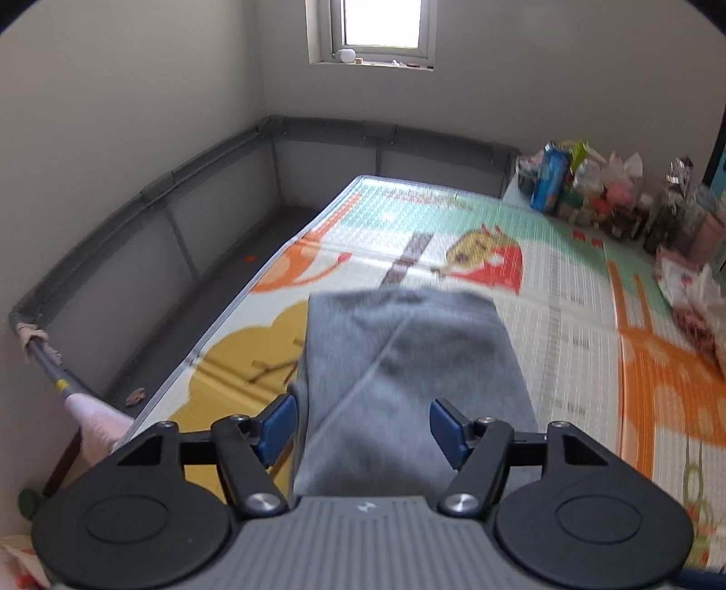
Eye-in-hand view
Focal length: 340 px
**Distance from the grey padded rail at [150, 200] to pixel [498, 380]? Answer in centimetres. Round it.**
135 centimetres

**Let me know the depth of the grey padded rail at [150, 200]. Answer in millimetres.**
1094 millimetres

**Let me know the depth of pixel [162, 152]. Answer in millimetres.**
1071 millimetres

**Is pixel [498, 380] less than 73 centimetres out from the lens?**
yep

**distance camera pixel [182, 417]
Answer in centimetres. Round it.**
38 centimetres

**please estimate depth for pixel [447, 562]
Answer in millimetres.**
43 millimetres

